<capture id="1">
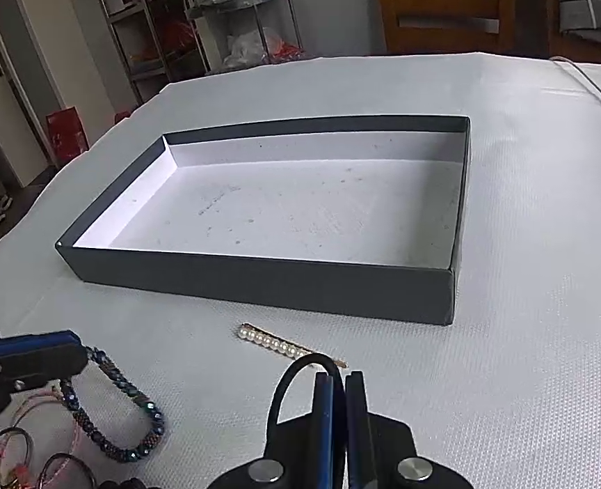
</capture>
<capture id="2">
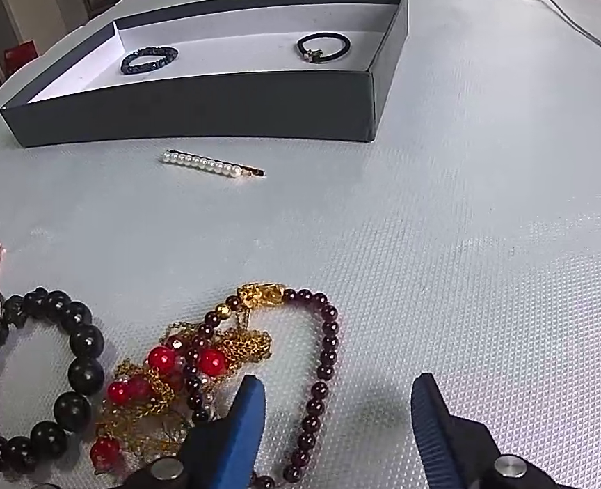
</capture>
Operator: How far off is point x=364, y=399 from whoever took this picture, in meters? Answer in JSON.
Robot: {"answer_m": 0.127}
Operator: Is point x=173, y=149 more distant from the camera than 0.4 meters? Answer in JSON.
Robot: {"answer": false}
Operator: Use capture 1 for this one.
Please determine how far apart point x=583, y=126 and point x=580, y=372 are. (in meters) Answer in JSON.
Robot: {"answer_m": 0.274}
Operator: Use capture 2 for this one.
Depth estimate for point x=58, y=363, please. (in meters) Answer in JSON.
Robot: {"answer_m": 0.154}
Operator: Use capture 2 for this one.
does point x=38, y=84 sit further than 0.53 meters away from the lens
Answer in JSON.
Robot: {"answer": false}
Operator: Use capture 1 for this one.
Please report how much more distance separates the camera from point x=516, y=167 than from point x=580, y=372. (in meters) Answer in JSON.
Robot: {"answer_m": 0.135}
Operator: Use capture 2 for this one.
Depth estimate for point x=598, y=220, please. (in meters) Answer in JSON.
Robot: {"answer_m": 0.161}
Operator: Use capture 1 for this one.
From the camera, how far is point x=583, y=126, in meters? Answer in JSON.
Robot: {"answer_m": 0.331}
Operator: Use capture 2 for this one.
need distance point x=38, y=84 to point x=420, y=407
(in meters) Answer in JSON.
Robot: {"answer_m": 0.377}
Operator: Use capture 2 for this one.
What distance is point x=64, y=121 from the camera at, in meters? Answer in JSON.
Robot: {"answer_m": 0.263}
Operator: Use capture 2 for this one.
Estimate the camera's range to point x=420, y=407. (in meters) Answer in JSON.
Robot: {"answer_m": 0.102}
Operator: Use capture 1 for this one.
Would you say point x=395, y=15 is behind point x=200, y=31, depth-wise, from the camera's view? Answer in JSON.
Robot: {"answer": false}
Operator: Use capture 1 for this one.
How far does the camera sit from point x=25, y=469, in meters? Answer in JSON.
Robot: {"answer_m": 0.196}
